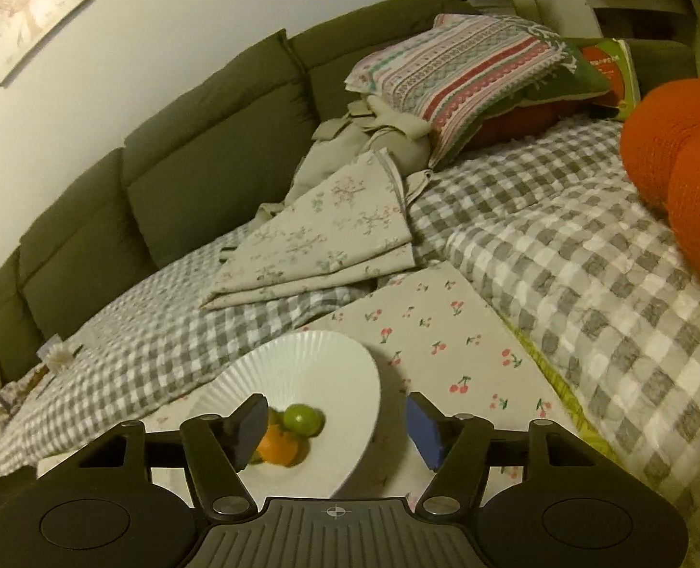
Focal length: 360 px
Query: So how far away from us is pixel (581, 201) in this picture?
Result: 27.7 cm
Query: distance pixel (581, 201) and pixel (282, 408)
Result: 34.7 cm
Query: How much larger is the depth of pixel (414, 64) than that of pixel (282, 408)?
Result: 18.4 cm
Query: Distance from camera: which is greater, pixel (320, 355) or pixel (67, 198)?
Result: Pixel (67, 198)
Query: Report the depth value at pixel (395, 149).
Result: 50.1 cm
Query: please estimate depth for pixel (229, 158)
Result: 82.1 cm
